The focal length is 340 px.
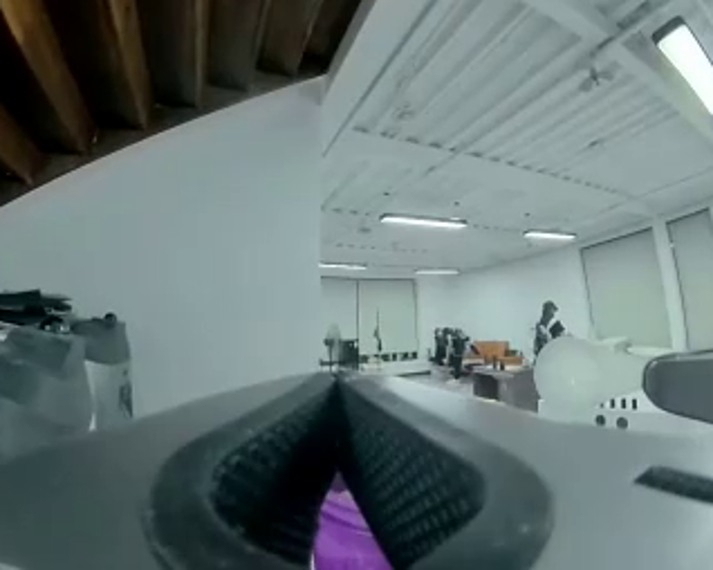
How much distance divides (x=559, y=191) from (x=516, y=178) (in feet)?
2.73

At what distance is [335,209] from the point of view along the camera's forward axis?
415.7 cm

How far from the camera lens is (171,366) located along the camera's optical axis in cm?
139.3

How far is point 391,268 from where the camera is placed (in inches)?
213.24

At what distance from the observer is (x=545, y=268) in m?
5.42

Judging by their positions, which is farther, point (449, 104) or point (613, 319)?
point (613, 319)

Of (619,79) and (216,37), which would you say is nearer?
(216,37)

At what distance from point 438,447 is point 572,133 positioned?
335.5 cm

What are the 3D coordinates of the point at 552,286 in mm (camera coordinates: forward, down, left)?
(5308, 119, -3244)

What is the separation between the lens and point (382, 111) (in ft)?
7.36

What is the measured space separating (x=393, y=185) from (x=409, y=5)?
2.38 meters

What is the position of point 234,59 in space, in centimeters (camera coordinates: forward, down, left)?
(121.3, -98.3, 54.1)

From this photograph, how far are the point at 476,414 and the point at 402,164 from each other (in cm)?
308.6

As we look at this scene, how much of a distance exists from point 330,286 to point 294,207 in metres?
3.99

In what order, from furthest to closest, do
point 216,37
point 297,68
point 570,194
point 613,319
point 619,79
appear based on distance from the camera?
1. point 613,319
2. point 570,194
3. point 619,79
4. point 297,68
5. point 216,37

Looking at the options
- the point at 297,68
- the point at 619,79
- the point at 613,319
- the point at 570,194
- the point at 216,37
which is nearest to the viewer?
the point at 216,37

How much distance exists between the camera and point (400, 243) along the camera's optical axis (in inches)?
192.29

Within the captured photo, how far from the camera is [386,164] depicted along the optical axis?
2.99m

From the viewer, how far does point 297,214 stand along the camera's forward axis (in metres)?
1.70

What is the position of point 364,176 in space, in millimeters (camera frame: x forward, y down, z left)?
(3236, -1077, -88)

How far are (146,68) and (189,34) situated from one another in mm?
271

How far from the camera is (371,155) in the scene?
2753mm

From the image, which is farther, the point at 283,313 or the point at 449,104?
the point at 449,104
